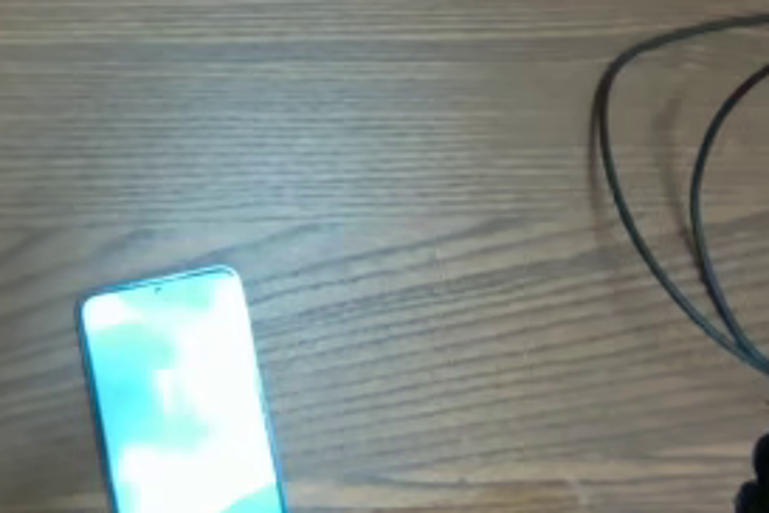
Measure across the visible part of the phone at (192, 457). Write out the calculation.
True size ~ 7.6 cm
Edges: (105, 474), (271, 443)
Apparent size = sqrt((271 - 105)**2 + (474 - 443)**2) = 169 px
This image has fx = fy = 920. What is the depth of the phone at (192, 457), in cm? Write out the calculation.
Distance = focal length * true size / apparent size = 920 * 7.6 / 169 = 41.4 cm
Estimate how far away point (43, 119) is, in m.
0.44
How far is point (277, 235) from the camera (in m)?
0.45
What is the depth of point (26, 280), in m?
0.42
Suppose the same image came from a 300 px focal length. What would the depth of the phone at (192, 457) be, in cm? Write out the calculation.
Distance = focal length * true size / apparent size = 300 * 7.6 / 169 = 13.5 cm
